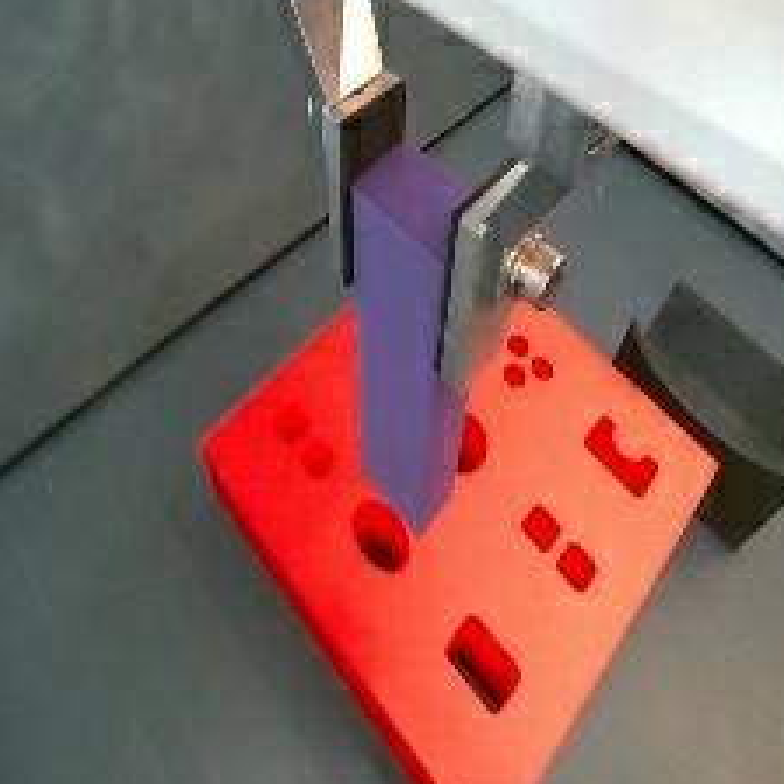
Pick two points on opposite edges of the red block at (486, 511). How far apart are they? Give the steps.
Real span ≈ 22.7 cm
Endpoints: (336, 662), (621, 377)
Span in pixels = √((621 - 336)² + (662 - 377)²) = 403 px
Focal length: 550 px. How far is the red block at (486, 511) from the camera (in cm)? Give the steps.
Distance = focal length · real span / span in pixels = 550 · 22.7 / 403 = 31.0 cm
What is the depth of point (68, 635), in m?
0.33
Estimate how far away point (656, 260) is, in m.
0.48
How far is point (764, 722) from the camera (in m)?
0.32
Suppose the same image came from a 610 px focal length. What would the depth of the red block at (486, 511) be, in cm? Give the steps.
Distance = focal length · real span / span in pixels = 610 · 22.7 / 403 = 34.4 cm
